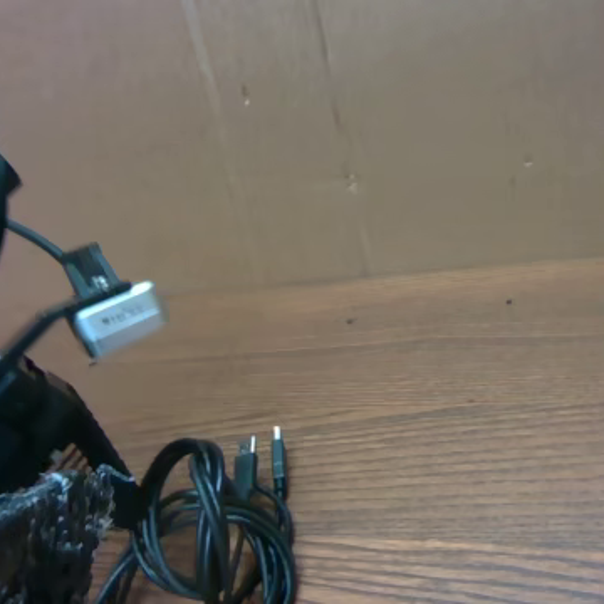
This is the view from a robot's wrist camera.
Estimate the left/right move needed to align the gripper with the black USB plug near (x=247, y=447). (Unit: inches)
Left by 3.6 in.
Gripper needs to go left or right to reach the small plug near (x=277, y=435)?
Left.
how far in front of the tool tip is the black USB plug near (x=247, y=447), along the approach
(Unit: inches)
About 8.6 in.
Would the gripper still be short of the small plug near (x=277, y=435) after advancing 20 in in the direction it points? Yes or no?
No.
